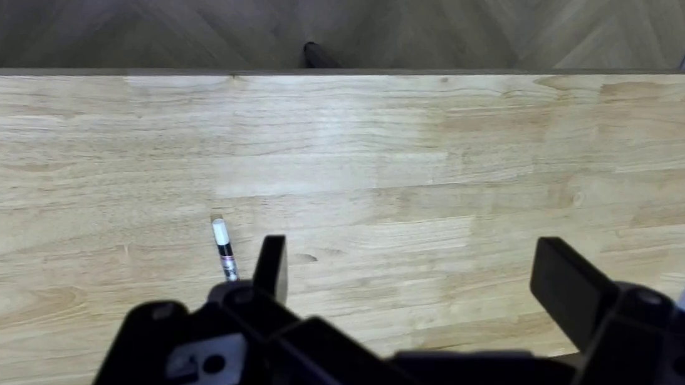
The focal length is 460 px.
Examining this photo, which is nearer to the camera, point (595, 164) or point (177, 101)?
point (177, 101)

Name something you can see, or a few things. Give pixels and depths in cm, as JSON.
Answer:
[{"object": "pen", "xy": [224, 246], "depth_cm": 52.7}]

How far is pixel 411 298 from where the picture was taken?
675 mm

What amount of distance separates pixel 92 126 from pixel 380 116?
0.974ft

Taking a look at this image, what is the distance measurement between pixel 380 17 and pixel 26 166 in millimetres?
890

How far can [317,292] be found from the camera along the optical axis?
0.621 m

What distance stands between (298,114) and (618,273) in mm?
613

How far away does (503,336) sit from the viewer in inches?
30.33

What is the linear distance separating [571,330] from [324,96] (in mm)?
390

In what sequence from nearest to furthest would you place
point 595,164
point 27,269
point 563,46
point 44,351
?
point 27,269 → point 44,351 → point 595,164 → point 563,46

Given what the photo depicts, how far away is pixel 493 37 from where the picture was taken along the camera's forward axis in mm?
1231

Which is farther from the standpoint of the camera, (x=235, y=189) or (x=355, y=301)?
(x=355, y=301)

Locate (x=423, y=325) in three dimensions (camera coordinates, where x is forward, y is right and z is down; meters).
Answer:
(0.710, 0.125, 0.206)

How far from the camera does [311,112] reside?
0.494 metres

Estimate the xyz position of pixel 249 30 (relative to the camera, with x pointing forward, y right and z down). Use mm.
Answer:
(1059, -216, -373)

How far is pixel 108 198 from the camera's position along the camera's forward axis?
18.77 inches

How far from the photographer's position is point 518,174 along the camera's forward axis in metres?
0.613

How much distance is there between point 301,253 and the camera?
58.1 cm
